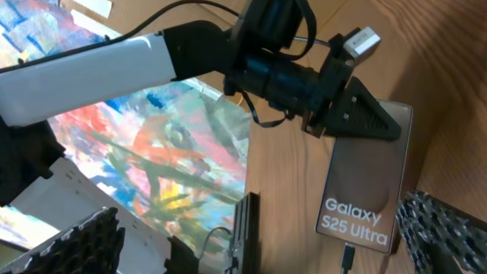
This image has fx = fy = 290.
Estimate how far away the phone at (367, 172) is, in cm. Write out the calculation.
Real size ≈ 7.3 cm
Opposite edges: (330, 164), (402, 180)
Apparent size = √((402 - 330)² + (180 - 164)²) = 74 px
Distance from the camera = focal length × real size / apparent size = 290 × 7.3 / 74 = 28.6 cm
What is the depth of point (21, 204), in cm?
29.7
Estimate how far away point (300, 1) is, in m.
0.317
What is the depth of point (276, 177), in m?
0.571
